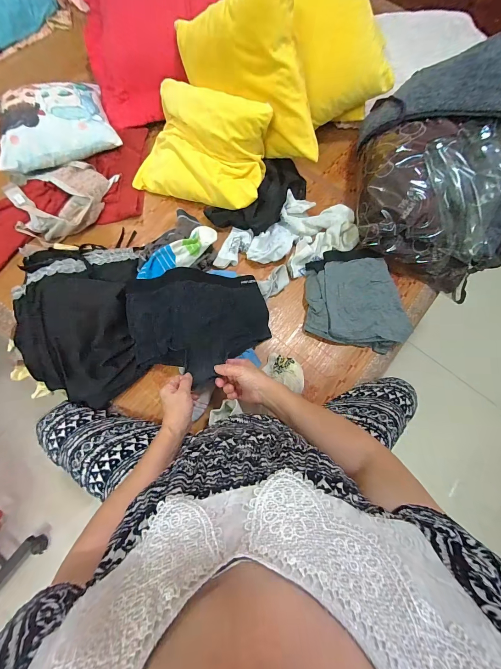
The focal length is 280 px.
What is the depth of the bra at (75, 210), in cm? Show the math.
Endpoints: (10, 201), (119, 175)
Real span: about 30.0 cm
Span in the image = sqrt((119 - 10)^2 + (201 - 175)^2) = 112 px
Distance = focal length * real span / span in the image = 280 * 30.0 / 112 = 75.0 cm
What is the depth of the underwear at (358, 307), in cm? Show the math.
Endpoints: (303, 327), (413, 328)
Real span: about 28.4 cm
Span in the image = sqrt((413 - 303)^2 + (328 - 327)^2) = 110 px
Distance = focal length * real span / span in the image = 280 * 28.4 / 110 = 72.3 cm
